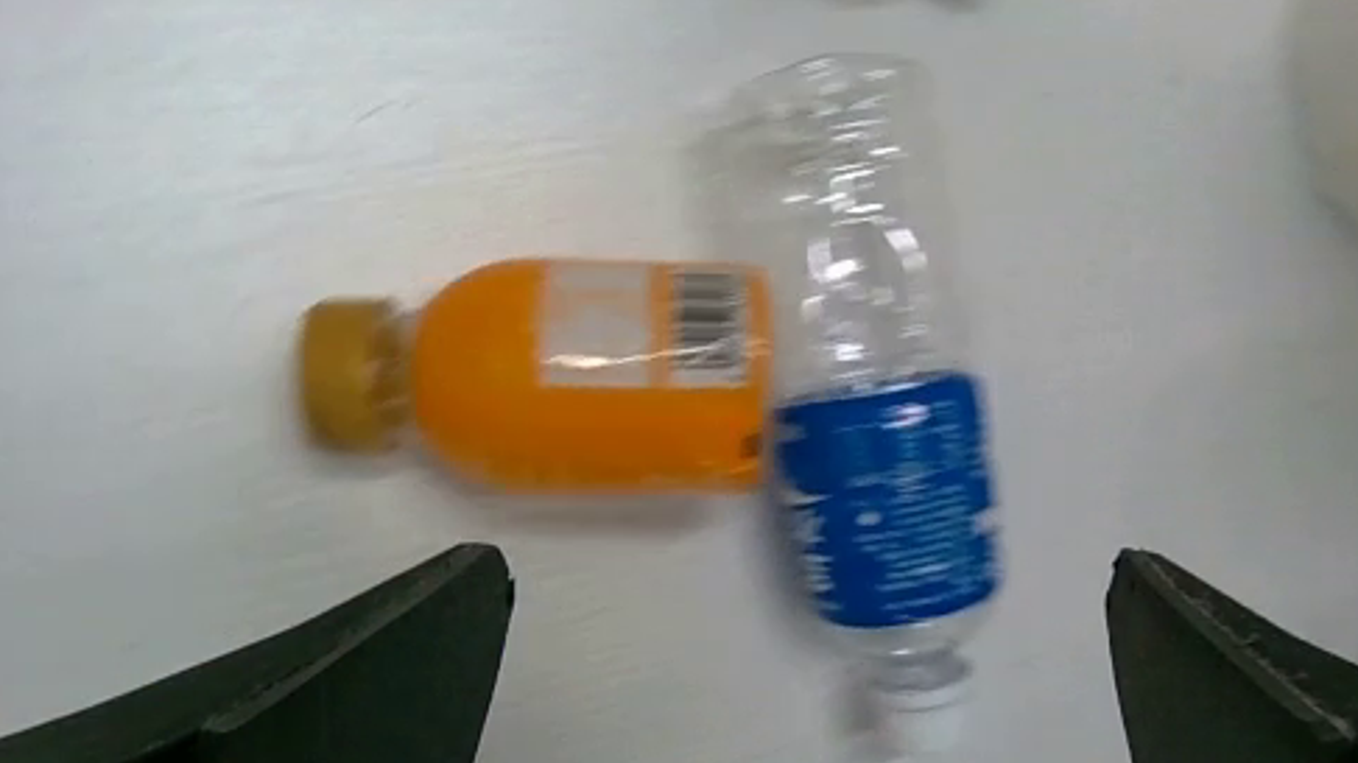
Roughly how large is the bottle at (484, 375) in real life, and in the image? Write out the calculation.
Physical size ≈ 11.5 cm
Endpoints: (303, 375), (767, 375)
Size in pixels = 767 - 303 = 464 px
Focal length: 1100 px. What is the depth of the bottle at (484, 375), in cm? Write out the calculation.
Depth = focal length * physical size / size in pixels = 1100 * 11.5 / 464 = 27.3 cm
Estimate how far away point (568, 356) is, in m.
0.270
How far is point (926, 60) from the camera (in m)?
0.378
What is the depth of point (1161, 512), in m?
0.429
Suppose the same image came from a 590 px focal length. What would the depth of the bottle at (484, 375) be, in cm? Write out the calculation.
Depth = focal length * physical size / size in pixels = 590 * 11.5 / 464 = 14.6 cm
